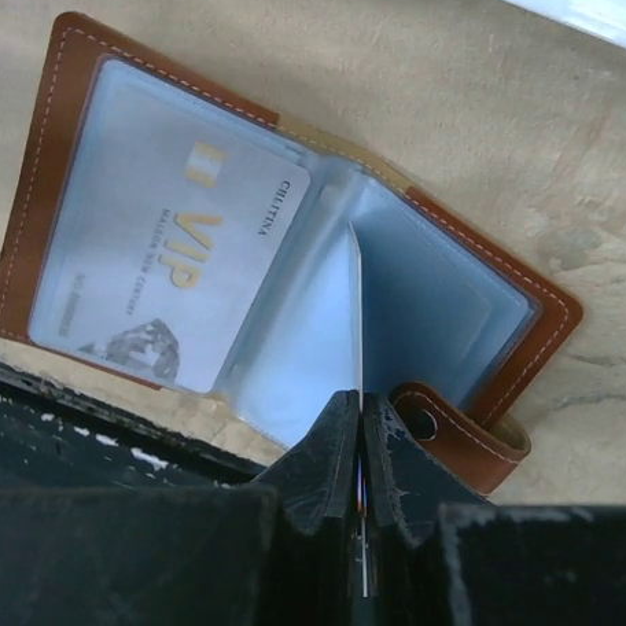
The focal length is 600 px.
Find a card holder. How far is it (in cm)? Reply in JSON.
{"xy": [236, 264], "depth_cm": 17.5}
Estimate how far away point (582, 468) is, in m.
0.17
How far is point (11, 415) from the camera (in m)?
0.27
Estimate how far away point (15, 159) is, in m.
0.23
